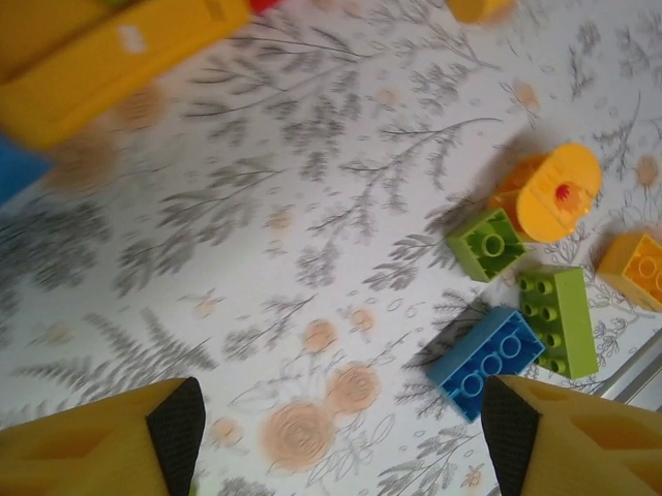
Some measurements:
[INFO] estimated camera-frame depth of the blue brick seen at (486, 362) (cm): 24
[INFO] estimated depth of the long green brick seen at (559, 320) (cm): 23
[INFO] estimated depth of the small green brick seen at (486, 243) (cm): 24
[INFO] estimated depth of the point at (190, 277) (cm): 22
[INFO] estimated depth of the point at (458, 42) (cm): 25
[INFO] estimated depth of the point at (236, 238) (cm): 22
